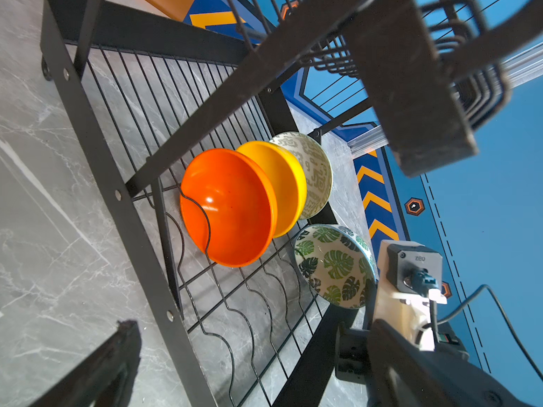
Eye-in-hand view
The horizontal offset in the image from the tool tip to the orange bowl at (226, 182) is 3.3 centimetres to the left.
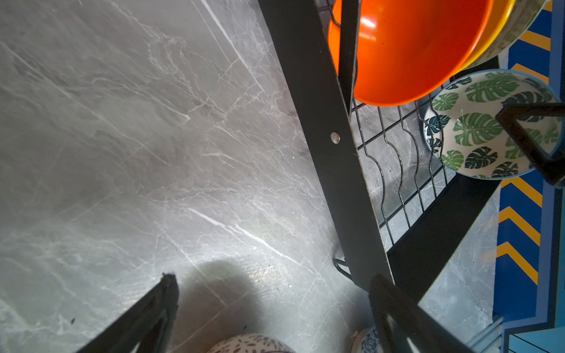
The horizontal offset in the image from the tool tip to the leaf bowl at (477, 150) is 27.7 centimetres to the right.
